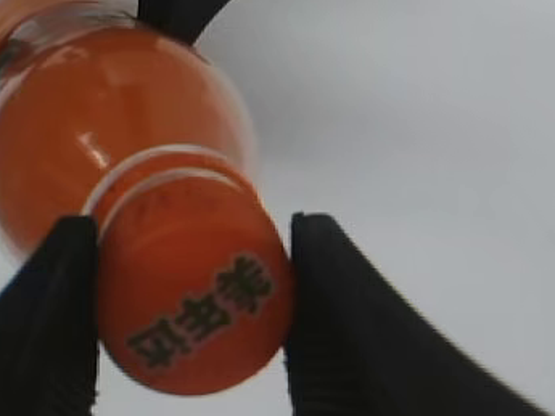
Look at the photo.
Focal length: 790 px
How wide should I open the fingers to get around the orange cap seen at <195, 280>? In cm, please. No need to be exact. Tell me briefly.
Approximately 3 cm.
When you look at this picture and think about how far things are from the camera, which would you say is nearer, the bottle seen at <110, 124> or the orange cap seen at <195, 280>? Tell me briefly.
That's the orange cap.
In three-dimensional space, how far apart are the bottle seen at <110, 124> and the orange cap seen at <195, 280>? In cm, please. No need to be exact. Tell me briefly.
It's about 5 cm.
